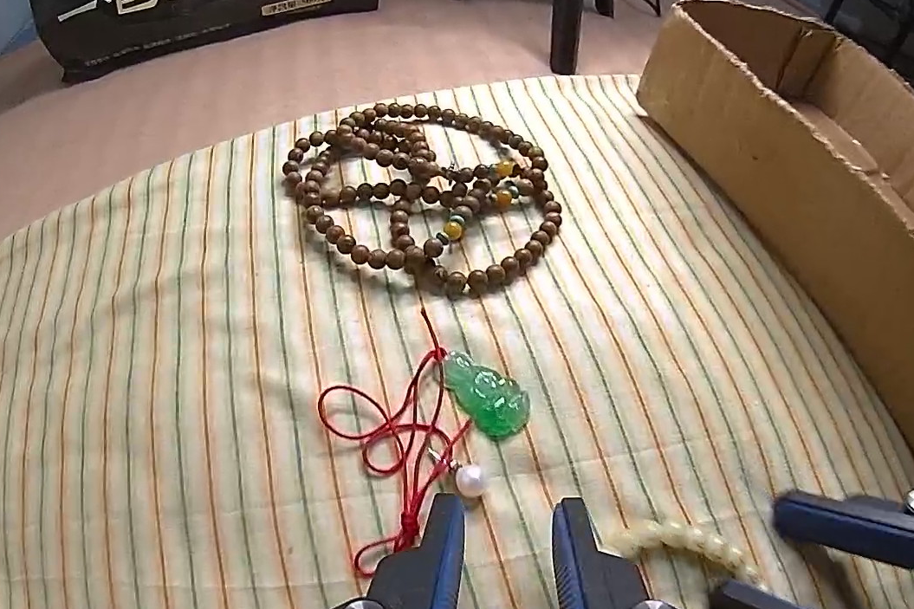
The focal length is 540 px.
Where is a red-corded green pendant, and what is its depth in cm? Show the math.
Location: (489, 393)
Edge pixels: (447, 356), (521, 430)
Apparent size = sqrt((521 - 447)**2 + (430 - 356)**2) = 105 px
True size ~ 3.1 cm
Distance from the camera = focal length * true size / apparent size = 540 * 3.1 / 105 = 15.9 cm
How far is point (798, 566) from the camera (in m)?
0.142
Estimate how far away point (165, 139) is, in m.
0.204
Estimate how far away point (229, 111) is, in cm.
21.7
